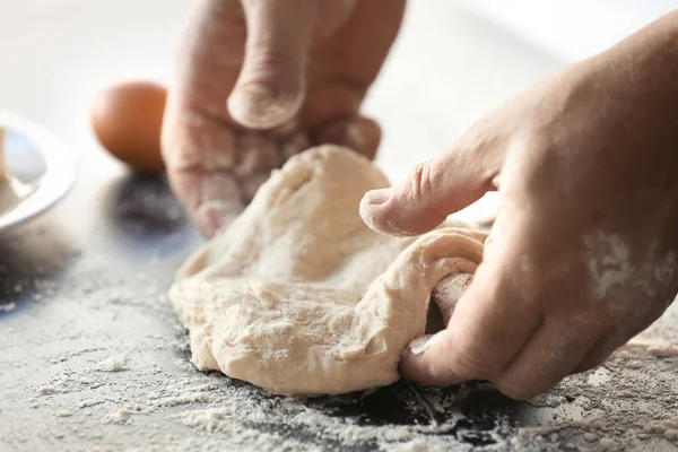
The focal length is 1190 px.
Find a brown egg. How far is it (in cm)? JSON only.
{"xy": [131, 123], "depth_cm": 58.0}
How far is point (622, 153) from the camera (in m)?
0.344
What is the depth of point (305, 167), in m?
0.471
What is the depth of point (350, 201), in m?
0.464
